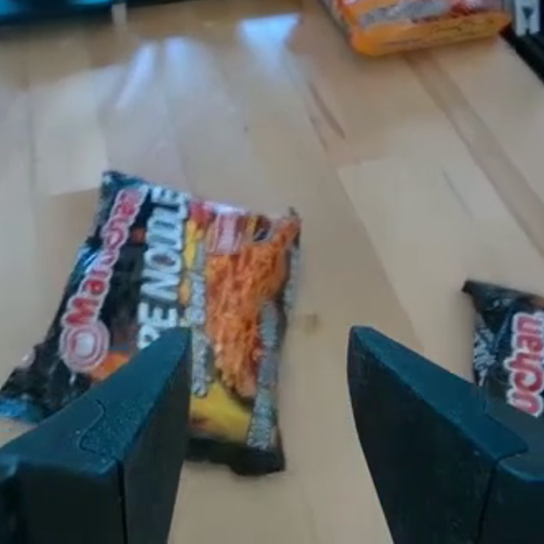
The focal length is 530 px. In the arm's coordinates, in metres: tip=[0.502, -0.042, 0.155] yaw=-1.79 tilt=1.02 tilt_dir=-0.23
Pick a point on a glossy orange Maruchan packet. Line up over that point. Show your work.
Glossy orange Maruchan packet: at (408, 0)
Where the gripper would land: (240, 517)
Offset right in the picture ≈ 0.129 m
Offset up in the picture ≈ 0.334 m
Picture right, in the arm's axes = (cos(yaw), sin(yaw)) = (cos(-1.79), sin(-1.79)) = (-0.217, -0.976)
Picture up, in the arm's axes = (-sin(yaw), cos(yaw)) = (0.976, -0.217)
Move = offset right · picture right + offset up · picture up = 0.129 · (-0.217, -0.976) + 0.334 · (0.976, -0.217) = (0.298, -0.198) m
Target = tip + move = (0.502, -0.042) + (0.298, -0.198) = (0.800, -0.240) m
Length of the move = √(0.298² + (-0.198)²) = 0.358 m
Lined up before moving (within 0.02 m)? 0.358 ≥ 0.02, so no
